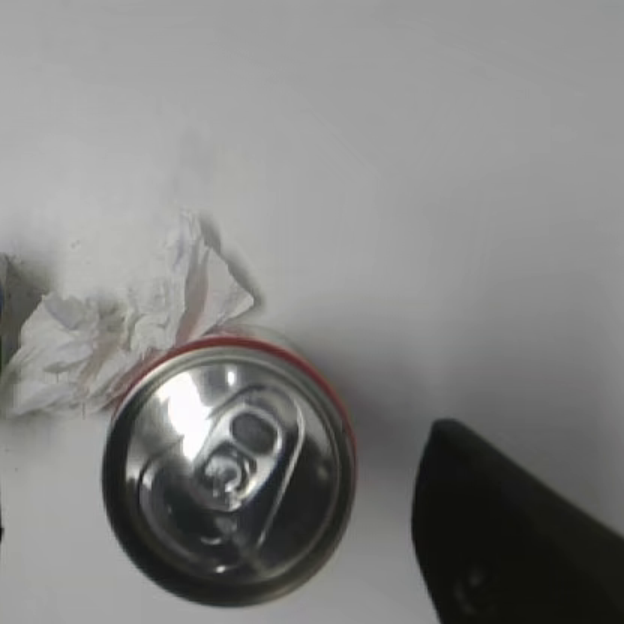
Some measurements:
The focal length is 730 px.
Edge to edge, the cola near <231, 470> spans 5.4 cm.
